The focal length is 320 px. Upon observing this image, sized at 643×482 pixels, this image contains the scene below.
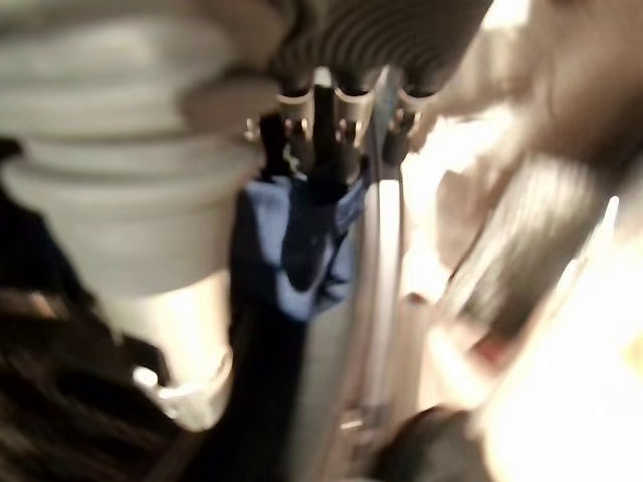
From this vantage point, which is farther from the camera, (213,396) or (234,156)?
(213,396)

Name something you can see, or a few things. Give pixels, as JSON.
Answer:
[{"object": "grey rubber seal", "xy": [111, 200]}, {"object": "blue garment", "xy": [296, 252]}]

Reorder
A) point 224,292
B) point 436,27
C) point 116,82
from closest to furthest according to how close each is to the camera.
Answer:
1. point 116,82
2. point 436,27
3. point 224,292

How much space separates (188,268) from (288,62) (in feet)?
0.167

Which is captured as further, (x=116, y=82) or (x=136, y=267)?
(x=136, y=267)

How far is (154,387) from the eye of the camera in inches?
3.35

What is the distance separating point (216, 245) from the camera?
0.247 ft

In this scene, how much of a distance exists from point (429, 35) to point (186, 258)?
0.069m

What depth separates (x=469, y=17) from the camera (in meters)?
0.064

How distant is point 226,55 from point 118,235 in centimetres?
3.7

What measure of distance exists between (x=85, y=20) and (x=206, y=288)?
0.054m

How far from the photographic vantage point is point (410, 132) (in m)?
0.136

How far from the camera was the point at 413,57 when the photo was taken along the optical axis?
0.078 metres

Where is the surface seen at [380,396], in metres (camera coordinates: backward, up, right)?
(-0.165, -0.073, 0.038)

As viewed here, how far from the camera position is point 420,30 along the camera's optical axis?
0.205 feet

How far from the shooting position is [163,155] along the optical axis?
0.174 ft

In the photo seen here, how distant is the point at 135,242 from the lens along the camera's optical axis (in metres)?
0.062

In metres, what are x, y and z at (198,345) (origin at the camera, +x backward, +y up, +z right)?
(-0.081, -0.023, -0.028)
